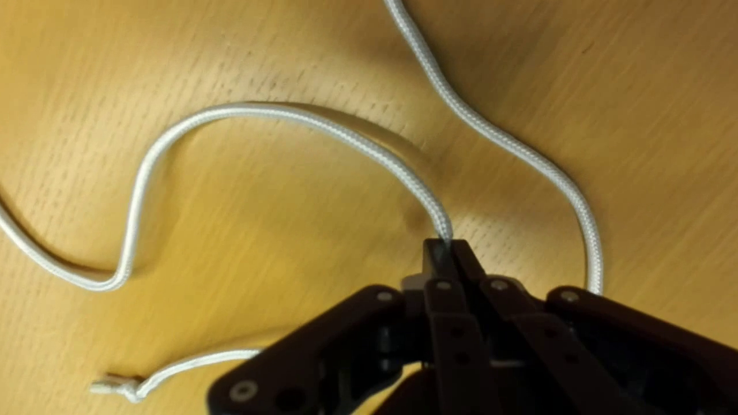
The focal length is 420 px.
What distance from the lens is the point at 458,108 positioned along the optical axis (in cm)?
18.2

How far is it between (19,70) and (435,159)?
199 millimetres

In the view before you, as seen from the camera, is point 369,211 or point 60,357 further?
point 60,357

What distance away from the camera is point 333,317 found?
0.361ft

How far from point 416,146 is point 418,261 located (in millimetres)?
57

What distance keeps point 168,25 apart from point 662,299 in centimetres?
26.0

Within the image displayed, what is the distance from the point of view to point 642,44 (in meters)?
0.171

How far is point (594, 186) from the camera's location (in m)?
0.189

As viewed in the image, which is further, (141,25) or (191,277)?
(191,277)

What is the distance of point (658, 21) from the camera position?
6.60 inches

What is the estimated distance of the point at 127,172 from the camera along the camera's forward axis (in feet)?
0.688

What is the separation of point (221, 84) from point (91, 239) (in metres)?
0.112

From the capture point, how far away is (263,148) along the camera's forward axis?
20.0cm

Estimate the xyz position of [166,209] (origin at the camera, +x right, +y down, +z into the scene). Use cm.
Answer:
(-10.3, 0.0, 21.4)

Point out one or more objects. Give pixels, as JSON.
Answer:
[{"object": "rope", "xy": [248, 109]}]

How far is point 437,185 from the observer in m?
0.197

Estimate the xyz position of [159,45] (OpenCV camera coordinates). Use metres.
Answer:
(-0.095, -0.074, 0.190)

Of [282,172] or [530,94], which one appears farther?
[282,172]
